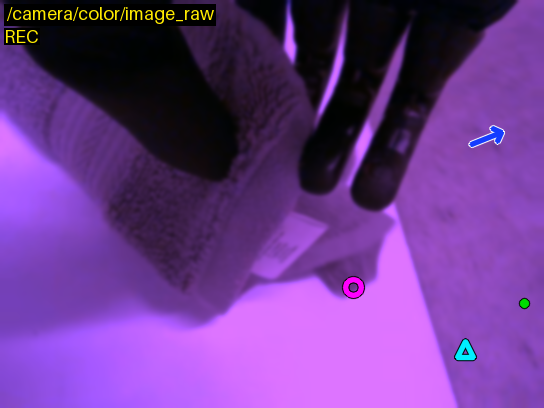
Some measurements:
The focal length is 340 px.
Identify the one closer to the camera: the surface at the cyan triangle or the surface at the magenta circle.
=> the surface at the magenta circle
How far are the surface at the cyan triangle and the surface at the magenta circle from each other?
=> 272 mm
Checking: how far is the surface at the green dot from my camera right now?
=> 445 mm
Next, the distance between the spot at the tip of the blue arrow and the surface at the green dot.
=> 242 mm
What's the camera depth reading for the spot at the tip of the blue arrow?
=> 491 mm
